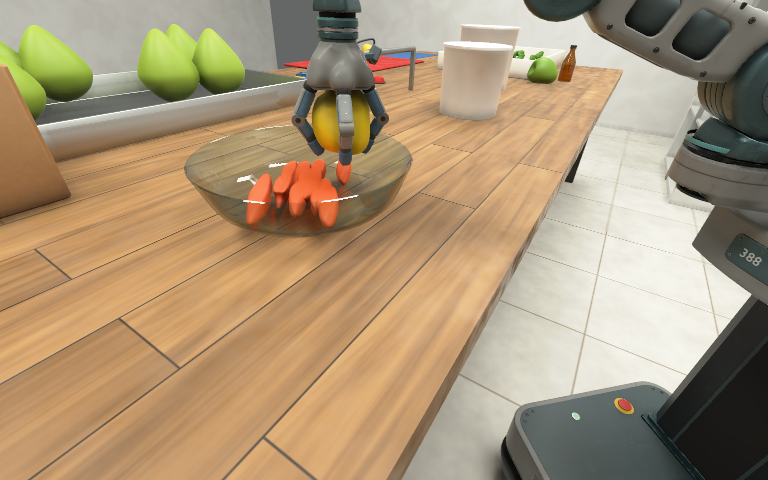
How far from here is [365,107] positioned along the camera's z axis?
1.877 feet

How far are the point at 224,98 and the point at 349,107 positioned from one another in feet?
2.422

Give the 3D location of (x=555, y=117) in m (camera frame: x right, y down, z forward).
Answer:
(0.620, -0.443, 1.273)

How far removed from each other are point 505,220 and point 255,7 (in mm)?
7816

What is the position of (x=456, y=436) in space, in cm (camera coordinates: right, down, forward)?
(23.6, 64.0, 114.8)

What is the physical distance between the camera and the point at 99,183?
697 millimetres

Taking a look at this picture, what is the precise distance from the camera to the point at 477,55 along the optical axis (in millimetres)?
1089

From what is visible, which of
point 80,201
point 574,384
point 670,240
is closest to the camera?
point 80,201

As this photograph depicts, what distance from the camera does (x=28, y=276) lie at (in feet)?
1.506

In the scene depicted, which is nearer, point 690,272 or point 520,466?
point 520,466

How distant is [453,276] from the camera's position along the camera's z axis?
0.487 meters

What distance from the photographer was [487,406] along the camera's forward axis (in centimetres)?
123.9

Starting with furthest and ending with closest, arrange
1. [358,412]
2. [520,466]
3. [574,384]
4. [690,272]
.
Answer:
[690,272] → [574,384] → [520,466] → [358,412]

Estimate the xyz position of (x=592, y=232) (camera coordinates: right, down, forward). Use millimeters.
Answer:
(1342, -48, 2266)

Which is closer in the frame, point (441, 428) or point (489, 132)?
point (489, 132)

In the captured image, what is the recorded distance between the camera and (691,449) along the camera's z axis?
2.760 ft

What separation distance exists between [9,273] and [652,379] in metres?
1.833

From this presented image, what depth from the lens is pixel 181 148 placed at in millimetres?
879

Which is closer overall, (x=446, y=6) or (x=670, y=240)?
(x=670, y=240)

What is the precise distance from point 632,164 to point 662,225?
125.8cm

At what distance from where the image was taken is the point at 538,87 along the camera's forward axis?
1794mm

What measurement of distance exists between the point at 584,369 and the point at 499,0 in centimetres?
475.7

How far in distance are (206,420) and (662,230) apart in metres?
2.834
